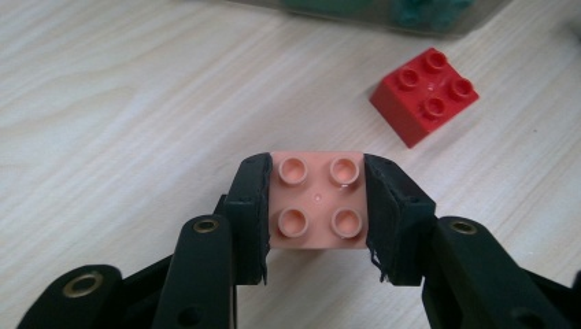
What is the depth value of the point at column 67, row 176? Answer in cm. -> 13 cm
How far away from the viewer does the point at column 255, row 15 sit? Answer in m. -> 0.16 m
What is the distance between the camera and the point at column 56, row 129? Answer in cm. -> 13 cm
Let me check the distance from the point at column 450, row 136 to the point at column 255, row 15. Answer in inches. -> 5 in
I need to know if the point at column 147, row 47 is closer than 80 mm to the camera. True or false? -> false
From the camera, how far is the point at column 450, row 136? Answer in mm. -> 143 mm
